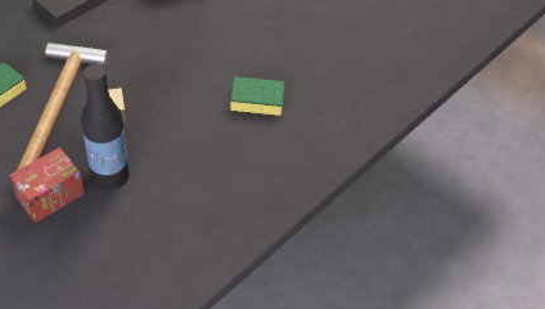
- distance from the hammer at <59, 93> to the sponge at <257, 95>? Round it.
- Close to 1 ft.
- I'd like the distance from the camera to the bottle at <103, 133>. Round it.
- Maybe 3 ft.
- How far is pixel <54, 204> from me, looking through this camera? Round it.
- It's 4 ft away.
